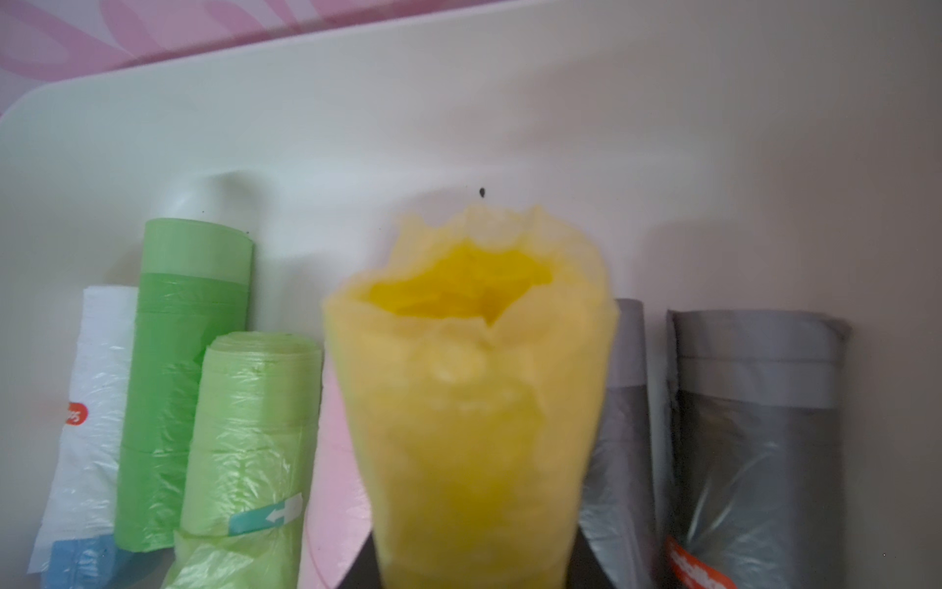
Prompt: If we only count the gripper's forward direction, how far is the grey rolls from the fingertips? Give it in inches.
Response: 0.4 in

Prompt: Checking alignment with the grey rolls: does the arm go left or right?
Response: right

